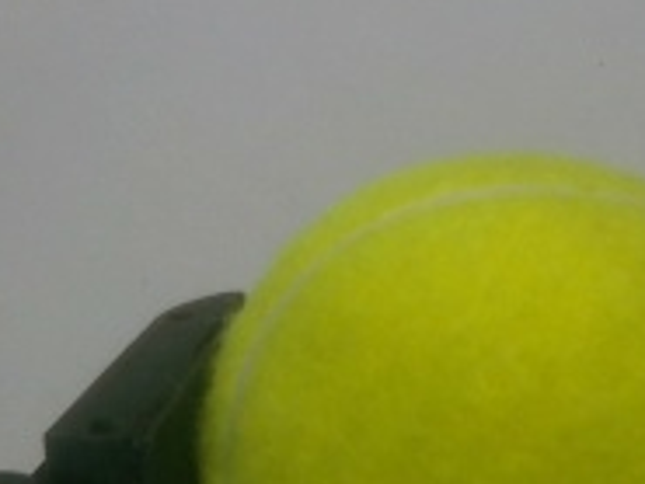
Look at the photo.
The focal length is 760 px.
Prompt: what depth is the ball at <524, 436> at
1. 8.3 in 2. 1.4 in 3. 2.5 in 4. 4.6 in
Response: 3. 2.5 in

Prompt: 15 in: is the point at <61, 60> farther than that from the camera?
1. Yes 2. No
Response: 2. No

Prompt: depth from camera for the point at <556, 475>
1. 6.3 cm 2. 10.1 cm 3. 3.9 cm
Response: 1. 6.3 cm

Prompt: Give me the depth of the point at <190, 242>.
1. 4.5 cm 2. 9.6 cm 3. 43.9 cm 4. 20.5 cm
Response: 4. 20.5 cm

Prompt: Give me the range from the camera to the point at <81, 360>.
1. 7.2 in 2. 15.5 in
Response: 1. 7.2 in

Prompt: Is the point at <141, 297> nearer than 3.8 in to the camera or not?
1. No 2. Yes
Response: 1. No

